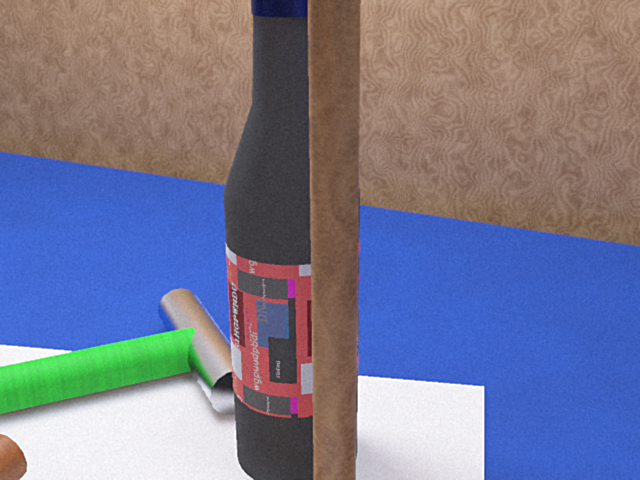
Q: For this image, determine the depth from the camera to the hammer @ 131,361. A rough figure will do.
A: ~19 inches.
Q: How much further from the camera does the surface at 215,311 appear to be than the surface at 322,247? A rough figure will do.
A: ~11 inches.
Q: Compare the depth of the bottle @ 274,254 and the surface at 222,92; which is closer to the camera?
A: The bottle @ 274,254.
